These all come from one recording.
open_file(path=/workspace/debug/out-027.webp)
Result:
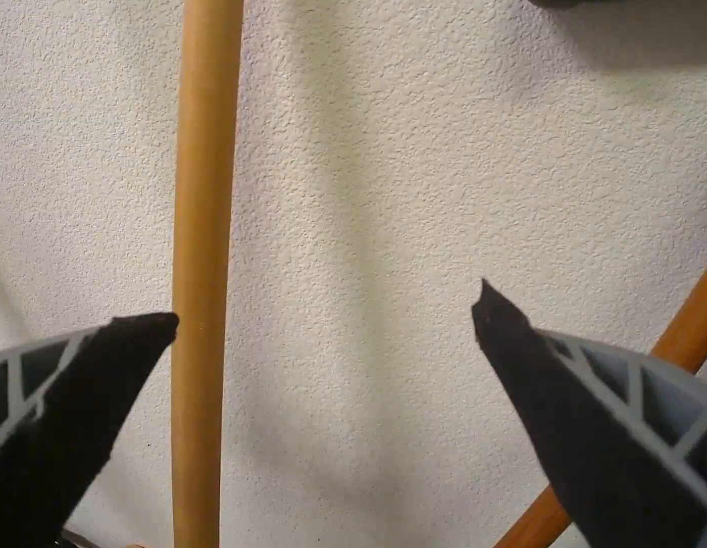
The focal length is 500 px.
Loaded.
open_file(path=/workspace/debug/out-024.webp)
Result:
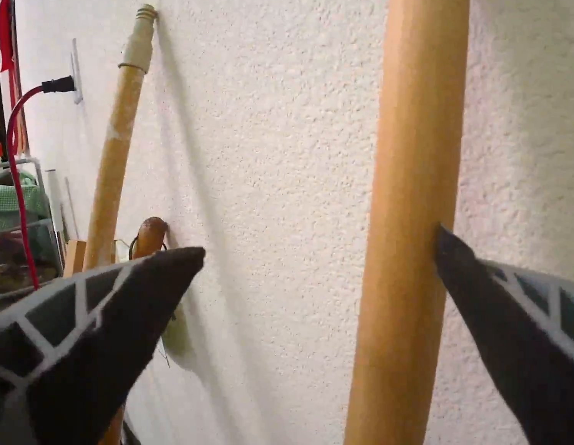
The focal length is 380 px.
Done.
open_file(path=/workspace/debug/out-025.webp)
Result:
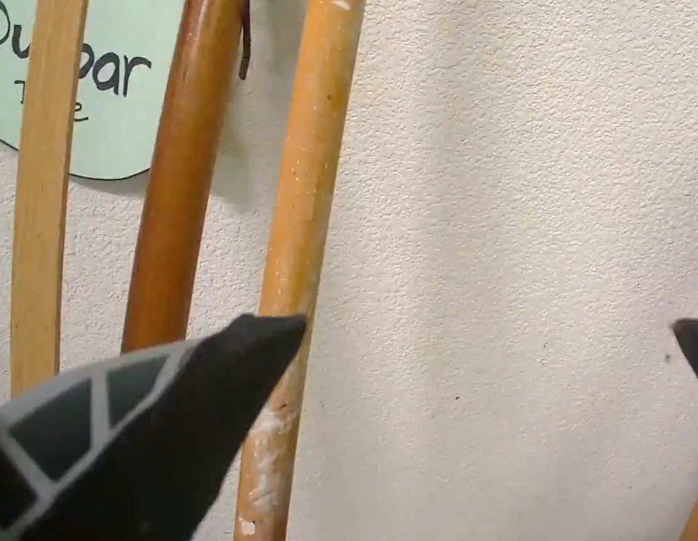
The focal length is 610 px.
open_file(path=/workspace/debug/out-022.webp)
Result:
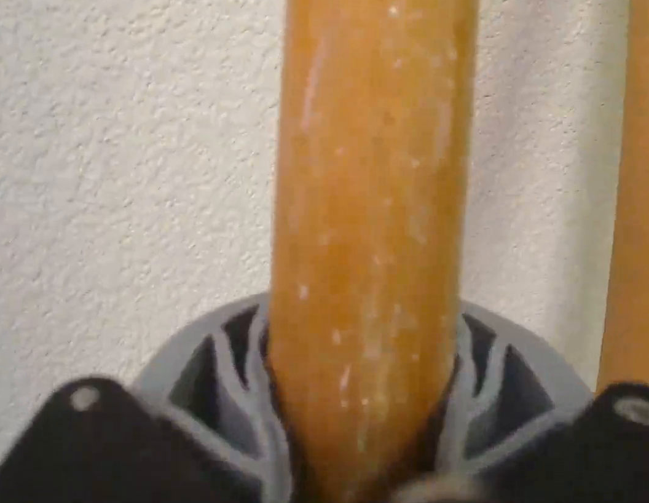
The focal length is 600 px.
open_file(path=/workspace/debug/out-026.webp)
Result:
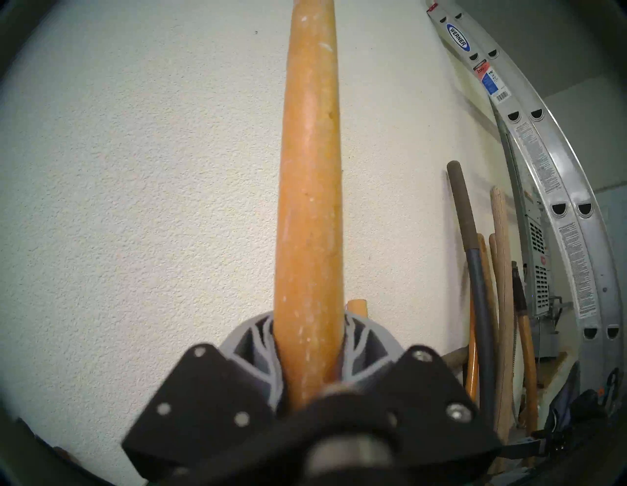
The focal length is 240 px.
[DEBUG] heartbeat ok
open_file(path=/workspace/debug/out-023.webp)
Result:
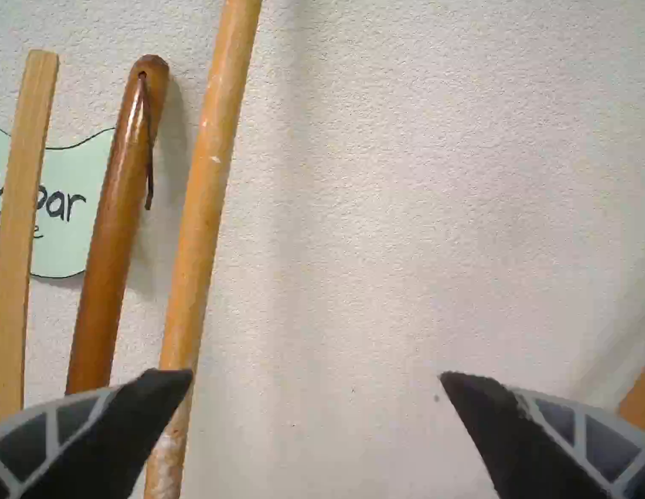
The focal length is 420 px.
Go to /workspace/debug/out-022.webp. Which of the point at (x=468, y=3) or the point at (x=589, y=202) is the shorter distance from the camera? point at (x=468, y=3)
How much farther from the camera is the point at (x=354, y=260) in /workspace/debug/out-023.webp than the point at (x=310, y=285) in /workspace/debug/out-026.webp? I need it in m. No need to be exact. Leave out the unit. 0.32
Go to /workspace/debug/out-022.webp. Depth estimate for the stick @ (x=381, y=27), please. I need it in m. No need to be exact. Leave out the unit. 0.08
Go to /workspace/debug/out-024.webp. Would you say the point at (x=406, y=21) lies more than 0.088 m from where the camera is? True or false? True
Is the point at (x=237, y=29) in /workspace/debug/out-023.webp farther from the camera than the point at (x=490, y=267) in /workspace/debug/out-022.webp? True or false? False
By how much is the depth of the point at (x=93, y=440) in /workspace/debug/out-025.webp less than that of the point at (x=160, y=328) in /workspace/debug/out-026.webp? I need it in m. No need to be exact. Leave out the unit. 0.16
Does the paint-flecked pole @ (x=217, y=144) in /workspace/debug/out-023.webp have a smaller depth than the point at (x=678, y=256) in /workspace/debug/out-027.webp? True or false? True
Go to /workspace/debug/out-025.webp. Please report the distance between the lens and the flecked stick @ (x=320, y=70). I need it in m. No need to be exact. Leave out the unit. 0.25
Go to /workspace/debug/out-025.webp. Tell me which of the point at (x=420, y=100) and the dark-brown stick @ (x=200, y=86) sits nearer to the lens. dark-brown stick @ (x=200, y=86)
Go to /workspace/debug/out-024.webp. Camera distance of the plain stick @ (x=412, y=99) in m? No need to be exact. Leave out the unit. 0.12
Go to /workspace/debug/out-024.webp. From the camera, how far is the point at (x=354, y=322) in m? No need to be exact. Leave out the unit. 0.26
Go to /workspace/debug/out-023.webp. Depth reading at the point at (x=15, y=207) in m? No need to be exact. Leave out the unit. 0.24
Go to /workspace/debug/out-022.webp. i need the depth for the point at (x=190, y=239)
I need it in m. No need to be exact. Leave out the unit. 0.24
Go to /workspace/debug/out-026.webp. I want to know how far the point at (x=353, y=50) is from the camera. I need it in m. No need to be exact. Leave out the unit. 0.50
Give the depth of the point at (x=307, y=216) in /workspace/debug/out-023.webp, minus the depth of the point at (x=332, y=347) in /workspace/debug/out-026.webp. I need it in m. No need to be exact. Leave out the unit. 0.30
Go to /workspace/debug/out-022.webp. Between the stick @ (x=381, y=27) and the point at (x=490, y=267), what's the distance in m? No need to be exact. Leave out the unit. 0.25
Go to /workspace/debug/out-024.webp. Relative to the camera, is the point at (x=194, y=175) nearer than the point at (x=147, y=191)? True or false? True
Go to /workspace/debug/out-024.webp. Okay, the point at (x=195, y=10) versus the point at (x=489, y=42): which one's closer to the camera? point at (x=489, y=42)
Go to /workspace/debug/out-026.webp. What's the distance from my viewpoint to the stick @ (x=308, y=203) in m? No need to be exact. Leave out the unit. 0.10
